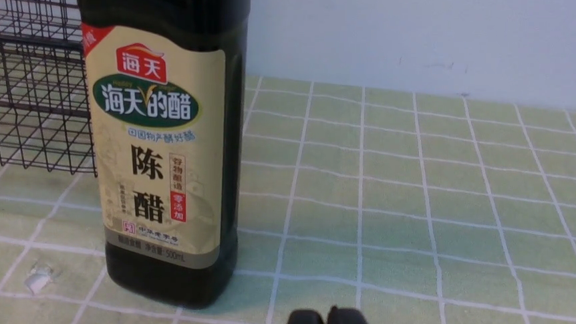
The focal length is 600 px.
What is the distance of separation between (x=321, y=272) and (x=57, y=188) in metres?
0.19

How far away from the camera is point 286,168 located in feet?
1.52

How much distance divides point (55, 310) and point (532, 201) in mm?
339

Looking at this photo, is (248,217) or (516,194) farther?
(516,194)

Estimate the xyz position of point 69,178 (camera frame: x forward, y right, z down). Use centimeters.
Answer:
(42.7, -15.2, 1.2)

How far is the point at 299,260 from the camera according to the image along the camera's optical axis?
377mm

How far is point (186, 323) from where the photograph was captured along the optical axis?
327 mm

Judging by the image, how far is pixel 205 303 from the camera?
0.33m

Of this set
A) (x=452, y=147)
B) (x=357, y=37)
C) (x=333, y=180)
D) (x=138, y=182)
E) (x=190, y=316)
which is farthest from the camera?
(x=357, y=37)

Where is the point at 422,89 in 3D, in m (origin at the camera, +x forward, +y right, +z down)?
(0.596, 0.132, -0.071)

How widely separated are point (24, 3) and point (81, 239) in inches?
12.01

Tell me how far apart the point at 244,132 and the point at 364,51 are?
0.514ft

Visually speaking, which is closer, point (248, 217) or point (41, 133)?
point (248, 217)

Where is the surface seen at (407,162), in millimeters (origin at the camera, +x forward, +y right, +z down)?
(487, 96, 0)

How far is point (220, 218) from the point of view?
31.0 cm

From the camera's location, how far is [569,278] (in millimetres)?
383

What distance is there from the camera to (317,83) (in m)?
0.59

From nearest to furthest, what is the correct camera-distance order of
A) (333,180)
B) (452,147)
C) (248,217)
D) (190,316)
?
(190,316)
(248,217)
(333,180)
(452,147)

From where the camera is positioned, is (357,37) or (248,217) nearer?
(248,217)

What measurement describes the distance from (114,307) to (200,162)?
10.8 centimetres

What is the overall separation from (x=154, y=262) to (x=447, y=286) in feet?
0.58

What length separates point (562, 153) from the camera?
0.52 m

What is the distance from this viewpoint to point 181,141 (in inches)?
10.85
